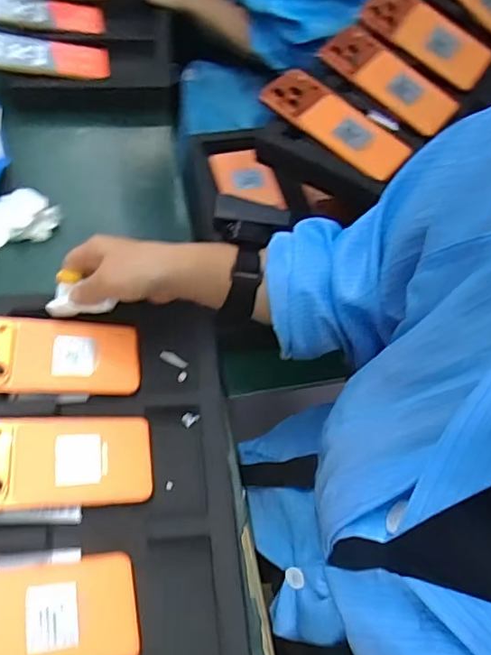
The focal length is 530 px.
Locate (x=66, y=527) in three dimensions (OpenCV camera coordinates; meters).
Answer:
(-0.148, 0.166, 0.416)

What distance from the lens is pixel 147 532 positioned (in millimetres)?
408

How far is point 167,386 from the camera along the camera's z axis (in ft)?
1.64

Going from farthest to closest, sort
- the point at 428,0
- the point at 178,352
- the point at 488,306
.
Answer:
1. the point at 428,0
2. the point at 178,352
3. the point at 488,306

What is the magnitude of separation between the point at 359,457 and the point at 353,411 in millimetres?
36

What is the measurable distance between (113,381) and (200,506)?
0.470 feet

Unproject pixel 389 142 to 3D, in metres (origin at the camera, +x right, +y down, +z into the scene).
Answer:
(0.153, -0.196, 0.605)

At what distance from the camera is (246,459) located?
0.67 metres

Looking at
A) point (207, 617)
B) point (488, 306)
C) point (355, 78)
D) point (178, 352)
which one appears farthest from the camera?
point (355, 78)

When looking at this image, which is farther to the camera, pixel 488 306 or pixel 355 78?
pixel 355 78

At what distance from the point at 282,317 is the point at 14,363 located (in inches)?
9.60

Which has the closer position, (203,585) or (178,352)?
(203,585)

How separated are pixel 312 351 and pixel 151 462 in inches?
7.01

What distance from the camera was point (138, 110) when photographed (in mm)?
775

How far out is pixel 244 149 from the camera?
0.78 m

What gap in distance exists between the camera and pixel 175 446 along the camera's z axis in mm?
466

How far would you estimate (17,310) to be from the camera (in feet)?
1.69

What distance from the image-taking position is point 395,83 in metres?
0.66

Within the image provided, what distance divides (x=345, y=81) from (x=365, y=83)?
0.03 metres

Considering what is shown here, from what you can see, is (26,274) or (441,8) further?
(441,8)

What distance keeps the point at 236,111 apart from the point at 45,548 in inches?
31.81

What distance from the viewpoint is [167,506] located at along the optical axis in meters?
0.43

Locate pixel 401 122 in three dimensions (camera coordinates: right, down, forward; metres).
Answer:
(0.176, -0.233, 0.647)
